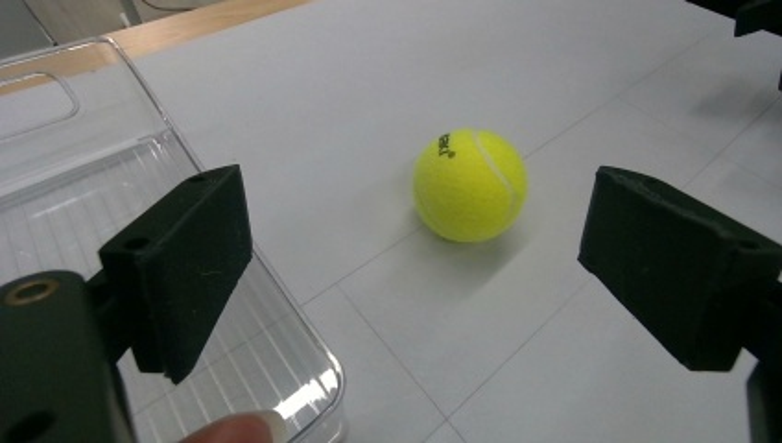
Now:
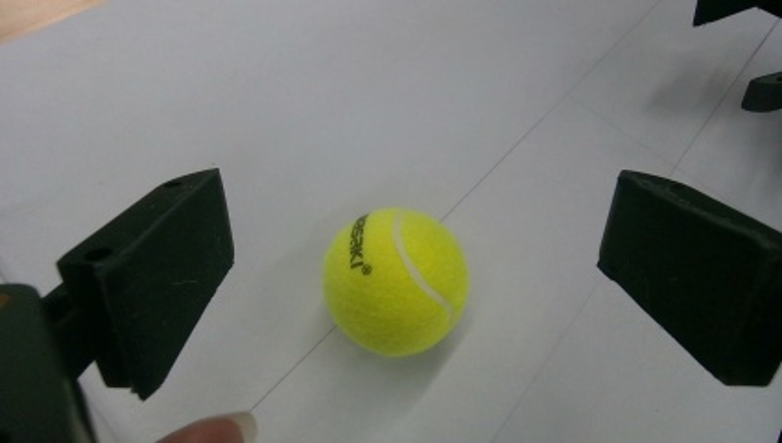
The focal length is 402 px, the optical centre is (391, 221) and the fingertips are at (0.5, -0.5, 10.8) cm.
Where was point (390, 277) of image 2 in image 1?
[468, 158]
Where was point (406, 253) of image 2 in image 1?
[482, 145]
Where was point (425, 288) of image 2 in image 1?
[494, 170]
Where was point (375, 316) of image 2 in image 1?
[454, 187]
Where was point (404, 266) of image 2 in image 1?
[480, 152]
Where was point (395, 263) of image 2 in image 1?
[473, 150]
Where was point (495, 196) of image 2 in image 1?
[550, 160]
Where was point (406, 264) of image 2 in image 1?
[481, 151]
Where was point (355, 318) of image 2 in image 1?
[439, 191]
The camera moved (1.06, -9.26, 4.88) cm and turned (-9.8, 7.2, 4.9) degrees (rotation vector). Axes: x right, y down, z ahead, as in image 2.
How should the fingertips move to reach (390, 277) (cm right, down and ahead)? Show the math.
In image 1: (468, 158)
Lens distortion: small
With the camera's turn undone = (468, 158) rotated by (9.8, -7.2, -4.9) degrees = (410, 82)
Shift in y = 82 − 277 = -195 px
Pixels from centre = 82 − 221 = -139 px
Depth = (focal length × move down − pixels from centre × move ahead) / shift = (402 × (-9.26) − (-139) × 4.88) / (-195) = (-3722.52 − (-678.32)) / (-195) = -3044.2 / (-195) = 15.6 cm
Right of the camera = (x − centre x) × depth / focal length = (390 − 391) × 15.6 / 402 = 0.0 cm
Down from the camera = (y − centre y) × depth / focal length = (277 − 221) × 15.6 / 402 = 2.2 cm
From the fingertips = (right, down, depth) − fingertips = (0.0, 2.2, 15.6) − (0.5, -0.5, 10.8) = (-0.5, 2.7, 4.8) cm
Between the fingers? no
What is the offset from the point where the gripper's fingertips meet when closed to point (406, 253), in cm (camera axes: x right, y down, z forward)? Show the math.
In image 1: (482, 145)
Lens distortion: small
With the camera's turn undone = (482, 145) rotated by (9.8, -7.2, -4.9) degrees = (423, 67)
Shift in y = 67 − 253 = -186 px
Pixels from centre = 67 − 221 = -154 px
Depth = (focal length × move down − pixels from centre × move ahead) / shift = (402 × (-9.26) − (-154) × 4.88) / (-186) = (-3722.52 − (-751.52)) / (-186) = -2971 / (-186) = 16.0 cm
Right of the camera = (x − centre x) × depth / focal length = (406 − 391) × 16.0 / 402 = 0.6 cm
Down from the camera = (y − centre y) × depth / focal length = (253 − 221) × 16.0 / 402 = 1.3 cm
From the fingertips = (right, down, depth) − fingertips = (0.6, 1.3, 16.0) − (0.5, -0.5, 10.8) = (0.1, 1.8, 5.2) cm
Between the fingers? no
